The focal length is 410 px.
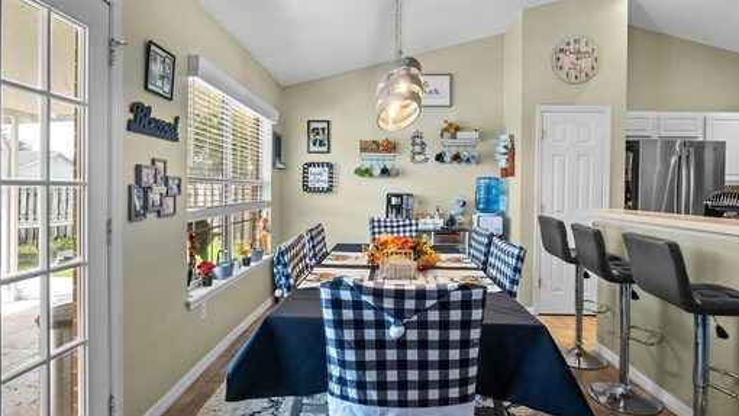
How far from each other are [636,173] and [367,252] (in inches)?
124

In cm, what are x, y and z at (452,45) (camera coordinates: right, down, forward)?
(98, -192, 472)

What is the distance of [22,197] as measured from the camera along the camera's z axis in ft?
4.73

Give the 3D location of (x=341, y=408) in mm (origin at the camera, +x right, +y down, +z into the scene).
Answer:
(-87, 608, 1268)

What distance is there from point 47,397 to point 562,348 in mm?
3294

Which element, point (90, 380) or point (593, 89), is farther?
point (593, 89)

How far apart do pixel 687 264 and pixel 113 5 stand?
3252 mm

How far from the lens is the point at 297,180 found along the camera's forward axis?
194 inches

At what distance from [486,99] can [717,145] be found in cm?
231

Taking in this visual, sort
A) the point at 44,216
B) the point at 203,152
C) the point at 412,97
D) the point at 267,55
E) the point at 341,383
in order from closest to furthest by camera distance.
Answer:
the point at 341,383, the point at 44,216, the point at 412,97, the point at 203,152, the point at 267,55

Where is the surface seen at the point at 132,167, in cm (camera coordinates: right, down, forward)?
(-118, -20, 200)

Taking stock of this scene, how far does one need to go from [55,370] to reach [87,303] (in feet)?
0.87

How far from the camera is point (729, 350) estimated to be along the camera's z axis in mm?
2020

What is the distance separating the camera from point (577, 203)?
4.05m

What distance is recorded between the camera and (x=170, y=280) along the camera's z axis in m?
2.40

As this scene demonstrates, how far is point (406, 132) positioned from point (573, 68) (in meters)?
1.83

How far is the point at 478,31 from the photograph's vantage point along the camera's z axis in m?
4.45

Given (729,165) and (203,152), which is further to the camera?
(729,165)

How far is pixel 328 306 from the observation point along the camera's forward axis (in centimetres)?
122

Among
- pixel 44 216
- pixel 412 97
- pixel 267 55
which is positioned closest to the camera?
pixel 44 216

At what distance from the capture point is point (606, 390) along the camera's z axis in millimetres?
2579

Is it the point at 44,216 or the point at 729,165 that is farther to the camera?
the point at 729,165

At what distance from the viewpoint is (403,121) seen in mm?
2411
